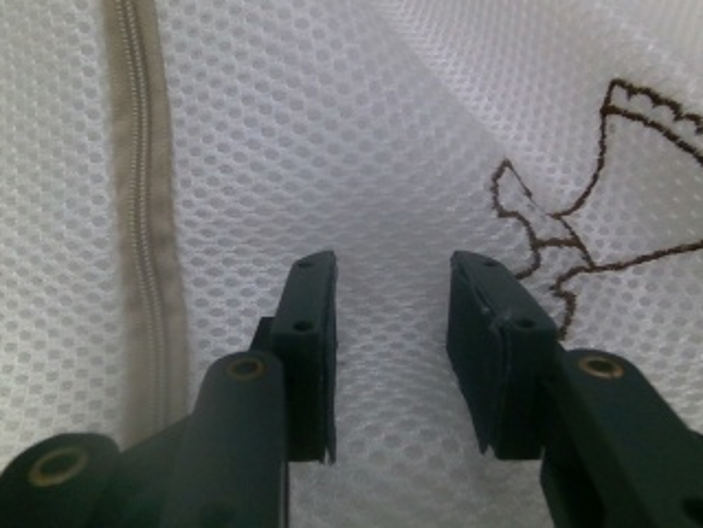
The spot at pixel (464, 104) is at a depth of 0.15 metres.
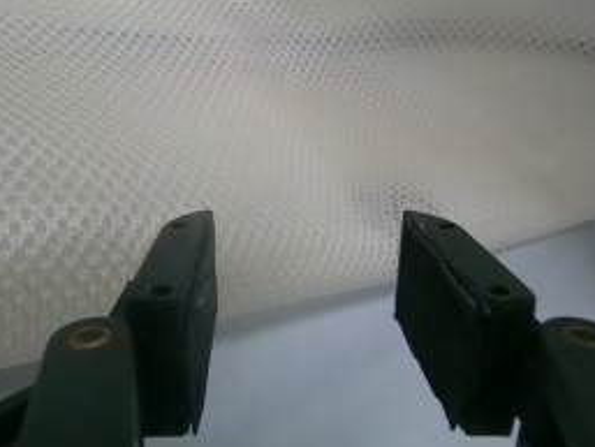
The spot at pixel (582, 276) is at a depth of 0.27 metres.
